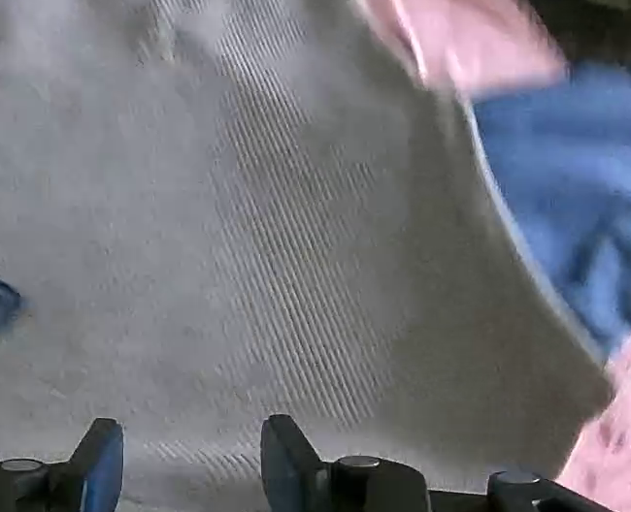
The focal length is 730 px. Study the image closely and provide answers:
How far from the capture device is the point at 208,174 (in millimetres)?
293

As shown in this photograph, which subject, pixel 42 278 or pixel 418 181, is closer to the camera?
pixel 42 278

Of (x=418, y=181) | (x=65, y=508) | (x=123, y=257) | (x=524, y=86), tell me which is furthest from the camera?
(x=524, y=86)

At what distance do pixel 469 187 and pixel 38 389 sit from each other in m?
0.198

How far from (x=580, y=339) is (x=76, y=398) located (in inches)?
7.65

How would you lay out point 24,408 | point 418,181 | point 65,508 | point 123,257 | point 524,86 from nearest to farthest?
point 65,508 → point 24,408 → point 123,257 → point 418,181 → point 524,86

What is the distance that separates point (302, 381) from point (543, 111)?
0.692 feet

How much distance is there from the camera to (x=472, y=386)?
271 mm

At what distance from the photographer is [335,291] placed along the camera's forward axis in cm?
28.3

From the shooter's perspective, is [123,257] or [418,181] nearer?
[123,257]

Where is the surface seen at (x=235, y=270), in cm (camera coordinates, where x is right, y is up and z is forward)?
(-3.0, -0.5, 27.6)

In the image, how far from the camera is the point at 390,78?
350 millimetres

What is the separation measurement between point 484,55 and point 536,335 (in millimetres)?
189

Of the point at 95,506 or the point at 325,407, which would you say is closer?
the point at 95,506

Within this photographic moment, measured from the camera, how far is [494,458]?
25.7cm

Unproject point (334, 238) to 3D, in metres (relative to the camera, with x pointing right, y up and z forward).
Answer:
(0.008, 0.007, 0.295)

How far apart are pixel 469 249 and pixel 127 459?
0.532ft

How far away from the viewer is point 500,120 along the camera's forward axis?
0.364 metres

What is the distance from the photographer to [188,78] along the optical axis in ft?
1.040

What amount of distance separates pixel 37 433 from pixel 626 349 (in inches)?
10.16

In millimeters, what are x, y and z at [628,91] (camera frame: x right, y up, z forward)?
(200, 102, 421)

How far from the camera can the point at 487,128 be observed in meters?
0.360

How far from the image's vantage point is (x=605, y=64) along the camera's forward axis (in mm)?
453
